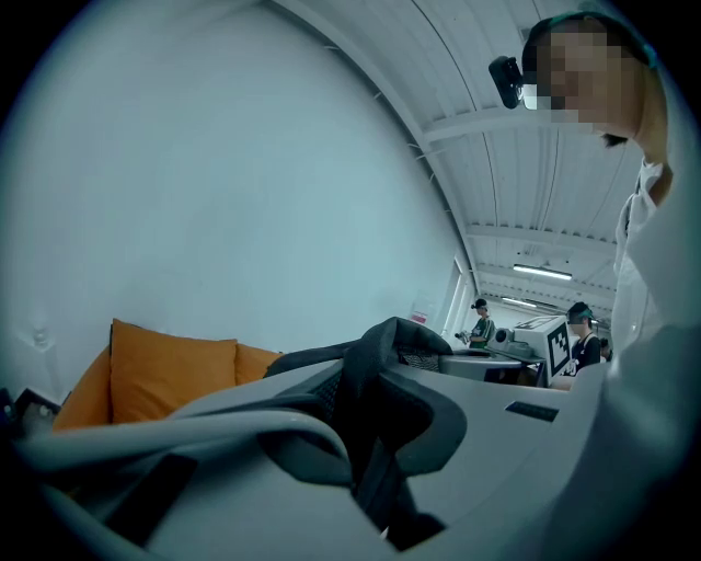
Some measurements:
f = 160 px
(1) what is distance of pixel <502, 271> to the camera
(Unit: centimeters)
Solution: 307.6
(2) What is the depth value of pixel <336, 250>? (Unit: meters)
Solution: 1.006
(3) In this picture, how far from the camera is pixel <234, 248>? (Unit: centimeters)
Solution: 63.8
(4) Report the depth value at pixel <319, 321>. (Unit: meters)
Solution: 1.001
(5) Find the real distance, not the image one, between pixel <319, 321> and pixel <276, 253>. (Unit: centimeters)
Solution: 48.4
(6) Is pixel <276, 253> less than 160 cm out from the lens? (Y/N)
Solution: Y.
